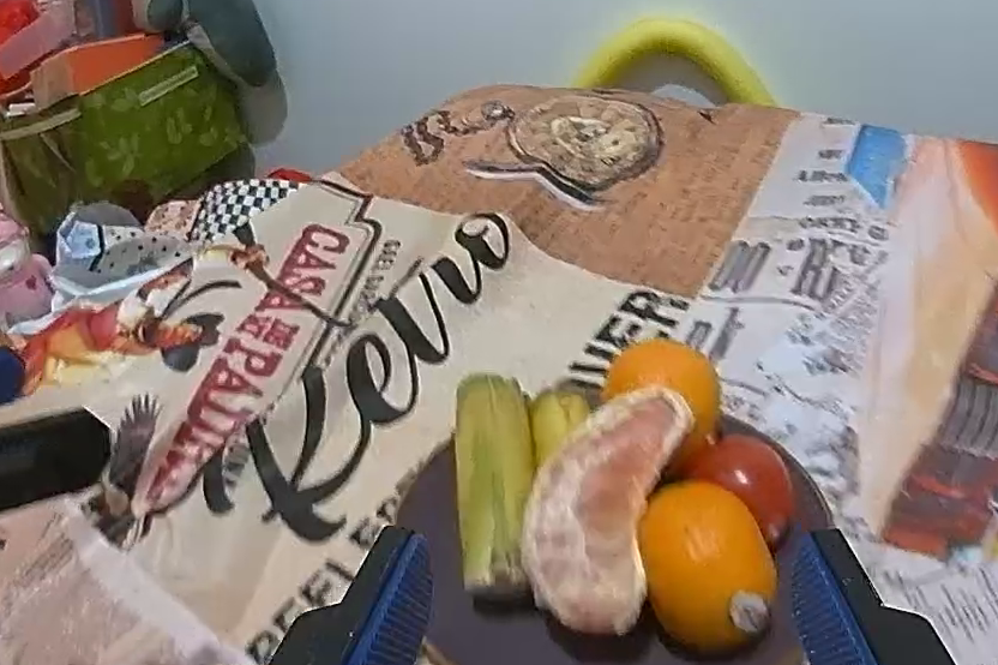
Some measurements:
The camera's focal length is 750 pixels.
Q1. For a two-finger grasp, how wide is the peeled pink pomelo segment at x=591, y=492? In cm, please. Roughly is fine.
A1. Around 4cm.

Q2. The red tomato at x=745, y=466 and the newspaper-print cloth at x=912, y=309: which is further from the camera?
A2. The newspaper-print cloth.

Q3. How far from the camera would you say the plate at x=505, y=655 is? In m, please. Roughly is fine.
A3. Around 0.27m.

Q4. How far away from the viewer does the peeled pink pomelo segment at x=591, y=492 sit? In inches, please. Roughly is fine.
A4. Around 11in.

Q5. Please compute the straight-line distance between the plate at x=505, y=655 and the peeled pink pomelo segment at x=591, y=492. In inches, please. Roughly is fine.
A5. Around 3in.

